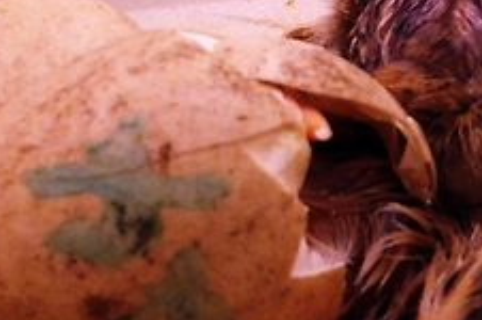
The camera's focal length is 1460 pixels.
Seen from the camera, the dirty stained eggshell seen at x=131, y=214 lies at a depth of 6 in.
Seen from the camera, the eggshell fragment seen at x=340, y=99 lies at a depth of 7 in.
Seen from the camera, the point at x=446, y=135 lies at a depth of 8 in.
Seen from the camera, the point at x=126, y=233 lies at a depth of 6 in.
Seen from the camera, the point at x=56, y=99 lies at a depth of 7 in.
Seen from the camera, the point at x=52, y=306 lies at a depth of 6 in.
